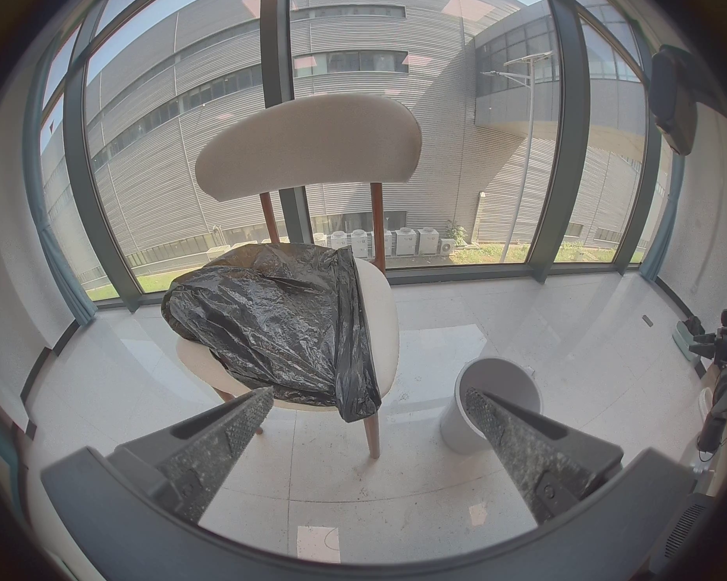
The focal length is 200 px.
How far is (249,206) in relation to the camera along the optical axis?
2.808 ft

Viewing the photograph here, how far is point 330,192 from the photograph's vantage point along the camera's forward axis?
35.12 inches

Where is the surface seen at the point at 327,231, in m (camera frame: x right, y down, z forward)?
(-0.181, -0.300, 1.007)

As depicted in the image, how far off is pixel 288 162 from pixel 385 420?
0.73 metres

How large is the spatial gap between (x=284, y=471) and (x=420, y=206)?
1.19 metres

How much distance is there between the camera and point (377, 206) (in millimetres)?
469

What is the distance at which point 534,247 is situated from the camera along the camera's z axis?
1.10 meters

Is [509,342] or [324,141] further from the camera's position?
[509,342]

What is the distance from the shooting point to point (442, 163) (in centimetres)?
84.0

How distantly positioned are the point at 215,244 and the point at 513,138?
167.4 centimetres

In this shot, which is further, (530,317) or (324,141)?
(530,317)

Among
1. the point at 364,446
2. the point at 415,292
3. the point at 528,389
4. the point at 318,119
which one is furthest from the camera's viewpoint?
the point at 415,292

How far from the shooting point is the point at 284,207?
0.75 metres

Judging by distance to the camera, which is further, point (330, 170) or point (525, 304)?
point (525, 304)

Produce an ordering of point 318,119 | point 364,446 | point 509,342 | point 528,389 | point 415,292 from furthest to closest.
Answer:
point 415,292 → point 509,342 → point 364,446 → point 528,389 → point 318,119

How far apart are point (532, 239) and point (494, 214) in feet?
1.31

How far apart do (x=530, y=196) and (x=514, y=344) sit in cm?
86.9

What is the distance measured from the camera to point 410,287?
1152 millimetres

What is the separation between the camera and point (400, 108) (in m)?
0.25

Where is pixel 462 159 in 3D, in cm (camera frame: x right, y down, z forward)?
(47.4, -63.4, 82.5)

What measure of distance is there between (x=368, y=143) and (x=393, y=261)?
2.839 ft

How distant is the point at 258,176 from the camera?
0.36 metres

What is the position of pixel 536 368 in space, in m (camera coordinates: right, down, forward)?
(0.735, 0.329, 0.671)
